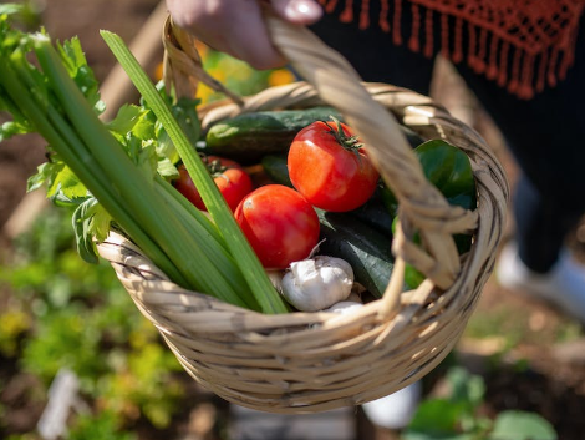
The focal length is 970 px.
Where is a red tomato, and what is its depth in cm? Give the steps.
Pixel: (331, 167)
Endpoints: (300, 131), (362, 203)
Size in the image = √((362 - 300)² + (203 - 131)²) = 95 px
True size ≈ 8.9 cm
Depth = focal length · true size / size in the image = 970 · 8.9 / 95 = 90.9 cm
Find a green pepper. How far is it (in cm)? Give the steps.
Pixel: (447, 183)
Endpoints: (416, 287), (451, 145)
Size in the image = √((451 - 416)² + (287 - 145)²) = 146 px
True size ≈ 13.0 cm
Depth = focal length · true size / size in the image = 970 · 13.0 / 146 = 86.4 cm
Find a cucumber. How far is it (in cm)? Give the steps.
Pixel: (262, 132)
Endpoints: (205, 148), (339, 112)
Size in the image = √((339 - 205)² + (148 - 112)²) = 139 px
True size ≈ 14.0 cm
Depth = focal length · true size / size in the image = 970 · 14.0 / 139 = 97.7 cm
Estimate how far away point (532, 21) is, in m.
1.020
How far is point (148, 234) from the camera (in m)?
0.834
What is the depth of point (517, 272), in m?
1.441
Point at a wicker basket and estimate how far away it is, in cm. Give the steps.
Pixel: (322, 337)
Endpoints: (248, 404), (427, 97)
Size in the image = √((427 - 248)² + (404 - 97)²) = 355 px
True size ≈ 28.4 cm
Depth = focal length · true size / size in the image = 970 · 28.4 / 355 = 77.6 cm
